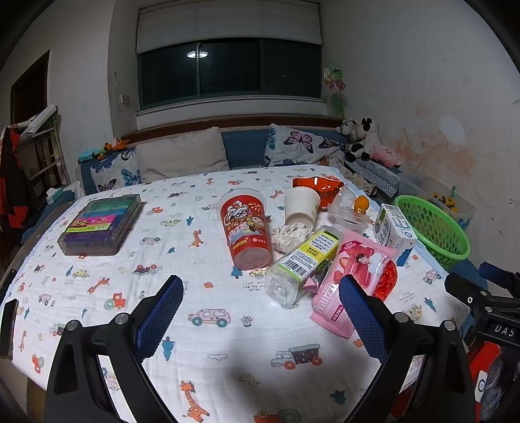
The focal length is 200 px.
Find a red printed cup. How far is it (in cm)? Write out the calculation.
Pixel: (240, 209)
Endpoints: (224, 231), (266, 226)
Apparent span = sqrt((266 - 224)**2 + (231 - 226)**2) = 42 px
True span ~ 6.5 cm
Depth = focal length * true span / apparent span = 200 * 6.5 / 42 = 31.0 cm
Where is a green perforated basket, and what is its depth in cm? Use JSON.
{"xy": [430, 234], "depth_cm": 46.7}
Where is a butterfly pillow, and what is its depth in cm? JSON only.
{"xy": [289, 147], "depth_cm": 127.1}
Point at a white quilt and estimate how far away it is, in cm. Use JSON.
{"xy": [177, 234], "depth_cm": 38.3}
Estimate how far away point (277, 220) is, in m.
0.413
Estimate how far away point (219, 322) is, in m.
0.224
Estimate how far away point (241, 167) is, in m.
1.382
